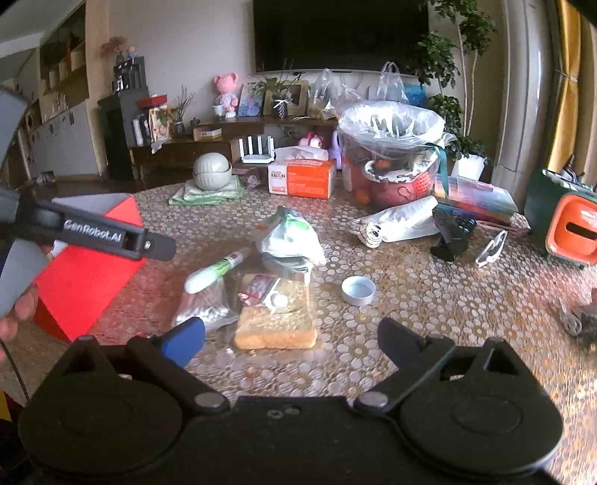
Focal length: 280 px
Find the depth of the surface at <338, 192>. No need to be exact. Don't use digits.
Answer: five hundred ninety-seven millimetres
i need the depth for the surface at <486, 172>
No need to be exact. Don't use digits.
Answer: one thousand four hundred twenty millimetres
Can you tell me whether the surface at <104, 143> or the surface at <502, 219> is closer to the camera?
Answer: the surface at <502, 219>
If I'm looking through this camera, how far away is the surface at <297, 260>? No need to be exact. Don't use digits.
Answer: three hundred twenty-seven millimetres
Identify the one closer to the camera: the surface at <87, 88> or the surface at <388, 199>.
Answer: the surface at <388, 199>
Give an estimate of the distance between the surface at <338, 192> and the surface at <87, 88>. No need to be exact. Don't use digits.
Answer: three thousand two hundred sixty millimetres
